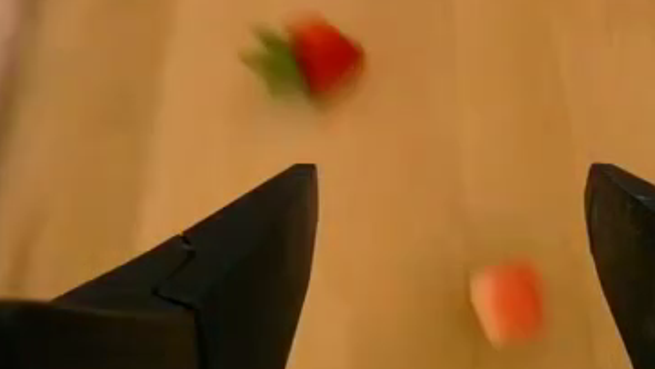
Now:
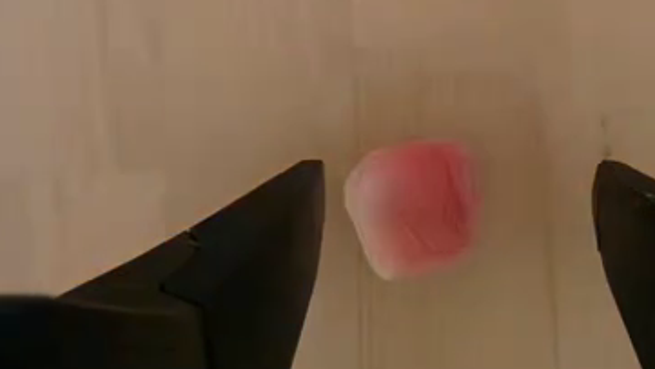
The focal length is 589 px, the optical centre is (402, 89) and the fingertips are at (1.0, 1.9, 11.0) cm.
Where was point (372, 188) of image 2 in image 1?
[487, 288]
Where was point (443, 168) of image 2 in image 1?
[524, 274]
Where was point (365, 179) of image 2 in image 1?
[482, 283]
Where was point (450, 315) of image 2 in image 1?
out of view
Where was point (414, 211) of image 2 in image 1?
[511, 304]
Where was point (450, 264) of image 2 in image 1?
[531, 338]
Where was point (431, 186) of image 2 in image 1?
[521, 289]
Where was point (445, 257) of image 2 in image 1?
[529, 332]
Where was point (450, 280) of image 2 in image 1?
[530, 351]
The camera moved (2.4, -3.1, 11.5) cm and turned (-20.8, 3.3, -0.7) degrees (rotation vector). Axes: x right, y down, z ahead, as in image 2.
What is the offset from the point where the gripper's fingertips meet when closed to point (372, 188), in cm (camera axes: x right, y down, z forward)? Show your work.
Same point in image 1: (487, 288)
Lens distortion: small
Corrected for the turn = (487, 288) rotated by (20.8, -3.3, 0.7) degrees = (448, 67)
Shift in y = 67 - 188 = -121 px
Pixels from centre = 67 - 89 = -22 px
Depth = (focal length * move down - pixels from centre * move ahead) / shift = (589 * (-3.1) - (-22) * 11.5) / (-121) = (-1825.9 - (-253)) / (-121) = -1572.9 / (-121) = 13.0 cm
Right of the camera = (x - centre x) * depth / focal length = (372 - 402) * 13.0 / 589 = -0.7 cm
Down from the camera = (y - centre y) * depth / focal length = (188 - 89) * 13.0 / 589 = 2.2 cm
From the fingertips = (right, down, depth) - fingertips = (-0.7, 2.2, 13.0) - (1.0, 1.9, 11.0) = (-1.7, 0.3, 2.0) cm
Between the fingers? no
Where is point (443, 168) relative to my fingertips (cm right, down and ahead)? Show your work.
Same point in image 1: (524, 274)
Lens distortion: small
Corrected for the turn = (524, 274) rotated by (20.8, -3.3, 0.7) degrees = (483, 55)
Shift in y = 55 - 168 = -113 px
Pixels from centre = 55 - 89 = -34 px
Depth = (focal length * move down - pixels from centre * move ahead) / shift = (589 * (-3.1) - (-34) * 11.5) / (-113) = (-1825.9 - (-391)) / (-113) = -1434.9 / (-113) = 12.7 cm
Right of the camera = (x - centre x) * depth / focal length = (443 - 402) * 12.7 / 589 = 0.9 cm
Down from the camera = (y - centre y) * depth / focal length = (168 - 89) * 12.7 / 589 = 1.7 cm
From the fingertips = (right, down, depth) - fingertips = (0.9, 1.7, 12.7) - (1.0, 1.9, 11.0) = (-0.1, -0.2, 1.7) cm
Between the fingers? no
